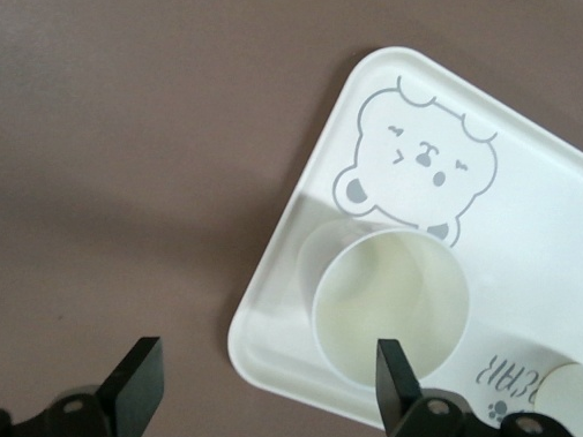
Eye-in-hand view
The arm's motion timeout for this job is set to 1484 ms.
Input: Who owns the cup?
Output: The photo doesn't show who owns it.
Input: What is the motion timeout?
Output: 1484 ms
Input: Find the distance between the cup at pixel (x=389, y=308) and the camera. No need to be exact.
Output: Approx. 26 centimeters.
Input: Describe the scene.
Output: A white tray with a grey cartoon bear printed on it lies on a plain brown surface. A white cup stands on the tray, and part of a pale round object shows at the right edge. Two dark gripper fingers reach in from the bottom of the view.
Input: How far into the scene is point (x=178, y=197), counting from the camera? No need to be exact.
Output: Approx. 26 centimeters.
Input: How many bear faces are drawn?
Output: One bear face
